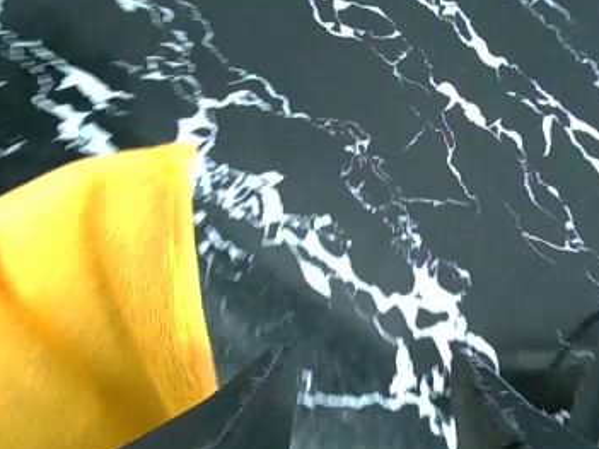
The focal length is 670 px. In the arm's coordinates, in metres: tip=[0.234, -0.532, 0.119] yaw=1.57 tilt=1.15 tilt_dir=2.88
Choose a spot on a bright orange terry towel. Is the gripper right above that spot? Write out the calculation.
Bright orange terry towel: pixel (16, 340)
Where the gripper would land: (227, 394)
Gap right in the picture ~ -0.070 m
Gap up in the picture ~ 0.012 m
Picture right, in the arm's axes = (cos(yaw), sin(yaw)) = (cos(1.57), sin(1.57)) = (0.001, 1.000)
Picture up, in the arm's axes = (-sin(yaw), cos(yaw)) = (-1.000, 0.001)
Move = gap right * picture right + gap up * picture up = -0.070 * (0.001, 1.000) + 0.012 * (-1.000, 0.001) = (-0.012, -0.070) m
Goal = tip + move = (0.234, -0.532) + (-0.012, -0.070) = (0.222, -0.602) m
Distance to move = sqrt((-0.012)**2 + (-0.070)**2) = 0.071 m
Lined up (within 0.02 m)? 0.071 >= 0.02, so no
